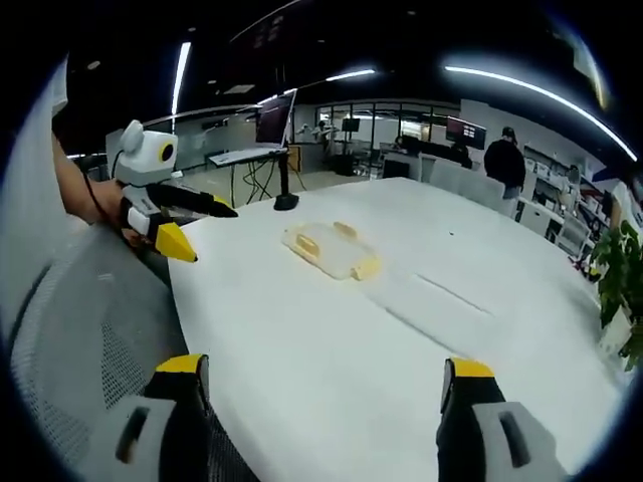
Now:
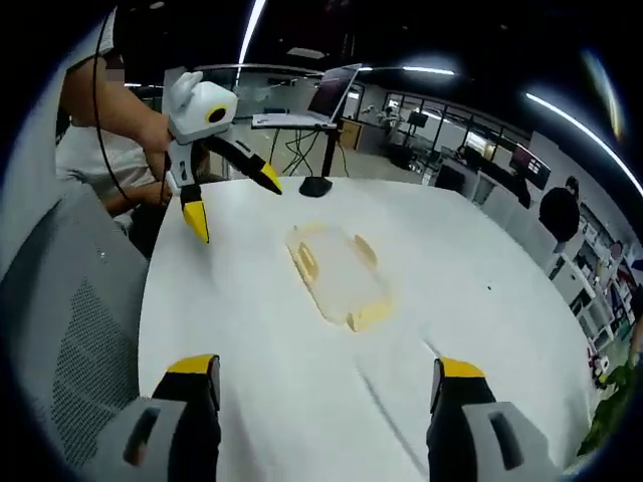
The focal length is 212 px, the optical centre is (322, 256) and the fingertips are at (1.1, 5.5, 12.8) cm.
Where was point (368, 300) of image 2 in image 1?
[361, 260]
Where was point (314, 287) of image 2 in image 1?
[319, 261]
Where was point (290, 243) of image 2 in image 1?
[286, 240]
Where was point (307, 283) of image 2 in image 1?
[311, 261]
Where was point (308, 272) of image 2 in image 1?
[310, 253]
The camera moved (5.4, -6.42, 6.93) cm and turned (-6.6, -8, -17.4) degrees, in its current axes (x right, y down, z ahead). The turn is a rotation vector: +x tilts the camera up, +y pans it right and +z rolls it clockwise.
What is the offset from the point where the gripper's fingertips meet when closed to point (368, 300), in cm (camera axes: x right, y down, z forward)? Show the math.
Match in image 1: (361, 260)
Lens distortion: small
With the camera's turn undone = (361, 260) rotated by (6.6, 8, 17.4) degrees = (393, 252)
Shift in y = 252 - 300 = -48 px
Pixels from centre = 252 - 256 = -4 px
Depth = (focal length * move down - pixels from centre * move ahead) / shift = (212 * (-6.42) - (-4) * 6.93) / (-48) = (-1361.04 - (-27.72)) / (-48) = -1333.32 / (-48) = 27.8 cm
Right of the camera ≈ 6.1 cm
Down from the camera ≈ 6.0 cm
From the fingertips = (right, down, depth) - fingertips = (6.1, 6.0, 27.8) - (1.1, 5.5, 12.8) = (5.0, 0.5, 15.0) cm
Would closing now pinch that exact spot? no
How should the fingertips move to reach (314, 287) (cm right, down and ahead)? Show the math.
Match in image 1: (319, 261)
Lens distortion: small
With the camera's turn undone = (319, 261) rotated by (6.6, 8, 17.4) degrees = (351, 240)
Shift in y = 240 - 287 = -47 px
Pixels from centre = 240 - 256 = -16 px
Depth = (focal length * move down - pixels from centre * move ahead) / shift = (212 * (-6.42) - (-16) * 6.93) / (-47) = (-1361.04 - (-110.88)) / (-47) = -1250.16 / (-47) = 26.6 cm
Right of the camera = (x - centre x) * depth / focal length = (314 - 322) * 26.6 / 212 = -1.0 cm
Down from the camera = (y - centre y) * depth / focal length = (287 - 256) * 26.6 / 212 = 3.9 cm
From the fingertips = (right, down, depth) - fingertips = (-1.0, 3.9, 26.6) - (1.1, 5.5, 12.8) = (-2.1, -1.6, 13.8) cm
Would closing now pinch that exact spot? no
